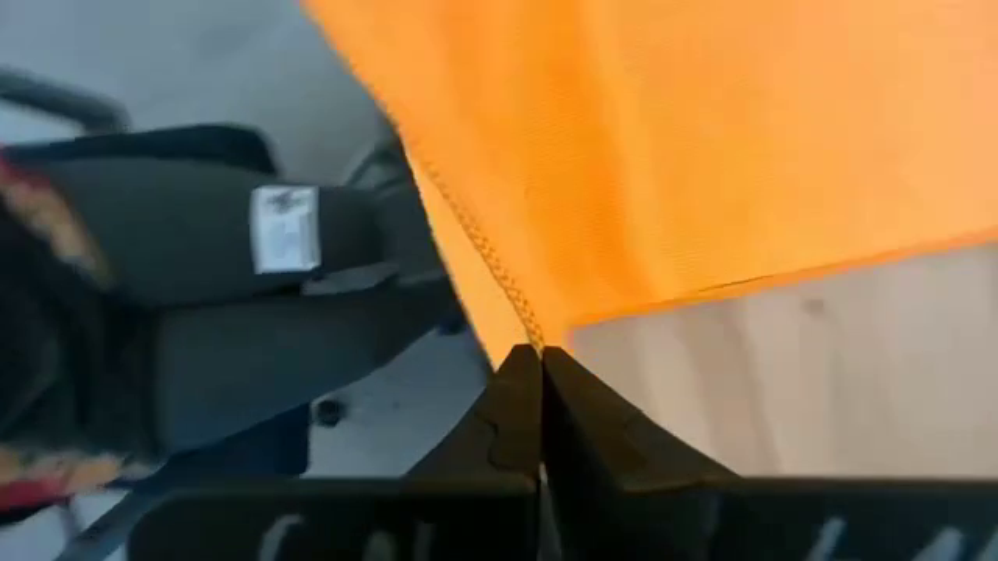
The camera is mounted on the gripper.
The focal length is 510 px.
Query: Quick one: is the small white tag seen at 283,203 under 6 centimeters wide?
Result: no
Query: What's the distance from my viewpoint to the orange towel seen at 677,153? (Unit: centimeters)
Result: 22.2
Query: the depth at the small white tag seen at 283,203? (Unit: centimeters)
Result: 57.4
